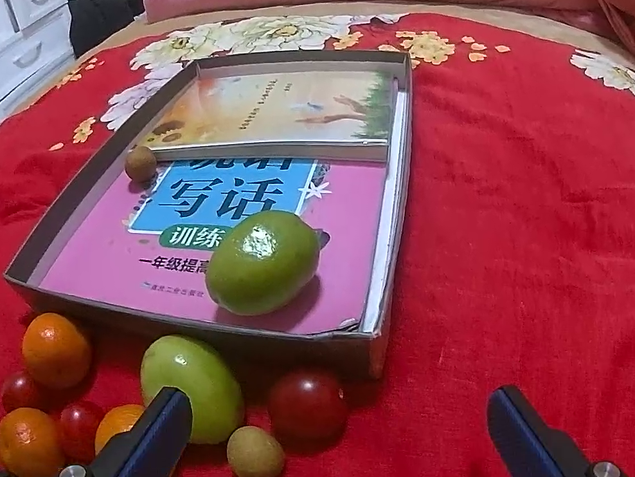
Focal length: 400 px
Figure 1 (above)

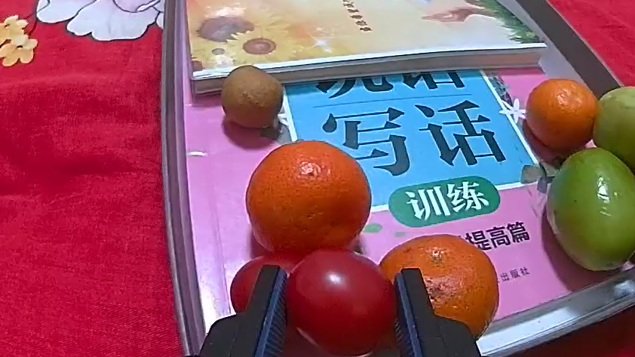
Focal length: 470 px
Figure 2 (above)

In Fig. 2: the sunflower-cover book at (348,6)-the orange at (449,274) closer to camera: The orange
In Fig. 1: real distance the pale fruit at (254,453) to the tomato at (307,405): 2.8 cm
